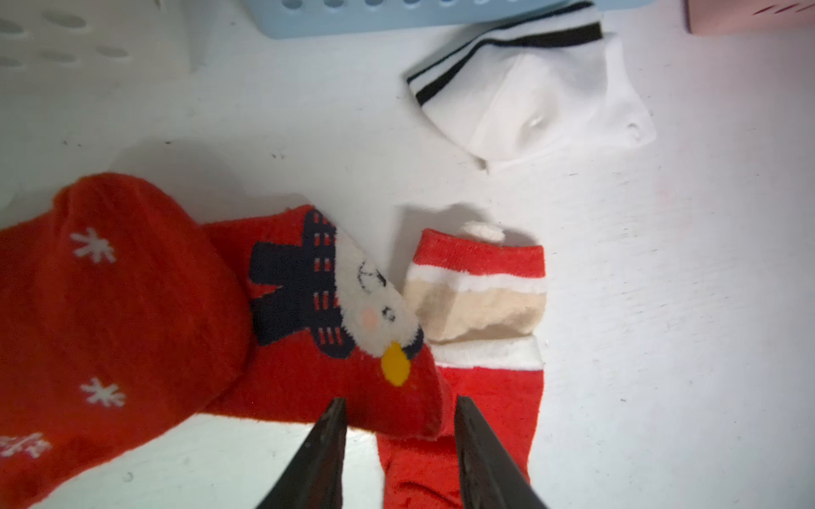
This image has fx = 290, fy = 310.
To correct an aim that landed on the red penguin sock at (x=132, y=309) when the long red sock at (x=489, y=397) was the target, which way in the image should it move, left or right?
right
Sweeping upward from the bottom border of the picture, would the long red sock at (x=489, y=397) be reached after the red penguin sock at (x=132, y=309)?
no
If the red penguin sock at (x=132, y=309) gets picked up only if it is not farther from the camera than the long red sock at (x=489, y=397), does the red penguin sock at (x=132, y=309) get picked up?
yes
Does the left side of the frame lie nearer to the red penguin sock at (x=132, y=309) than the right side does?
yes
